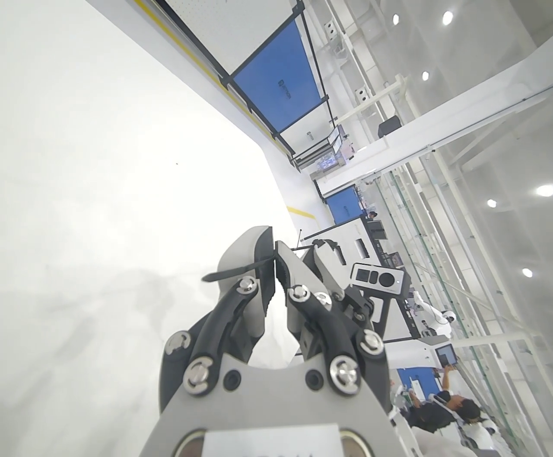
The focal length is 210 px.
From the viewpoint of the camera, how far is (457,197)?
4.036 m

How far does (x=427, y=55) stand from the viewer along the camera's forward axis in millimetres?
3502

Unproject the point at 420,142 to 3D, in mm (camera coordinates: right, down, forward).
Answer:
(2369, -1609, 3129)

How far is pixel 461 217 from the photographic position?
4.138 metres

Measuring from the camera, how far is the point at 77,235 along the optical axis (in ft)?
0.521

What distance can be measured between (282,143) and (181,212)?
3.446 m

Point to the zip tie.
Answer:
[236, 272]

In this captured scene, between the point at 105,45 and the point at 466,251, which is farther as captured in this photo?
the point at 466,251

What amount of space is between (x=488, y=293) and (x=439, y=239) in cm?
144.3

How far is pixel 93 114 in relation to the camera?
206mm

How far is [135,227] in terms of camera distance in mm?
203

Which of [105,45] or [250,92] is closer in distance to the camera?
[105,45]

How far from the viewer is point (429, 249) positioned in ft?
15.902

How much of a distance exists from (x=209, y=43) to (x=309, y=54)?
136.4cm

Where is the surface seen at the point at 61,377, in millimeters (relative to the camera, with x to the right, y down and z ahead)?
(-140, 88, 122)

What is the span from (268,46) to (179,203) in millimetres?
2489

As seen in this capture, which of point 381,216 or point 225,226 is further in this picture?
point 381,216

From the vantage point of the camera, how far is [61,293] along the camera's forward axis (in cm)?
13.8
